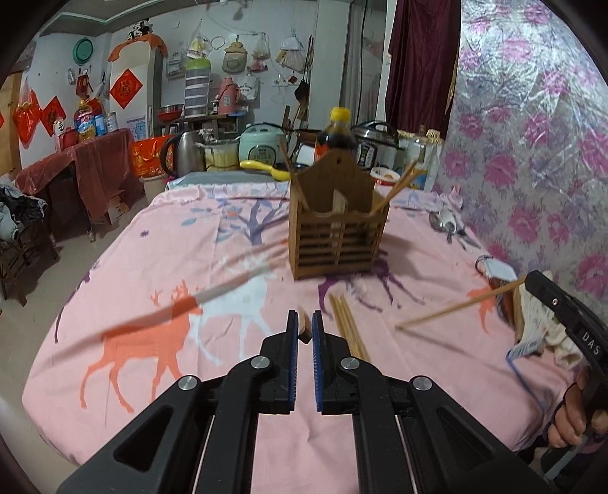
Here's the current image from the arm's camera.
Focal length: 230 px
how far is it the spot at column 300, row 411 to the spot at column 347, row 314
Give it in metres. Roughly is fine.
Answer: 0.16 m
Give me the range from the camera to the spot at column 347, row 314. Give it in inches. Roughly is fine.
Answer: 13 in
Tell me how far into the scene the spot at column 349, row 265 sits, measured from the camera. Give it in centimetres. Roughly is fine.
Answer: 39 cm
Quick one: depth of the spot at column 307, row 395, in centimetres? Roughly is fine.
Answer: 22 cm
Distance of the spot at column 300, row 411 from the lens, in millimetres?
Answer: 209 mm
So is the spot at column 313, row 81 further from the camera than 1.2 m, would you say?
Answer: Yes
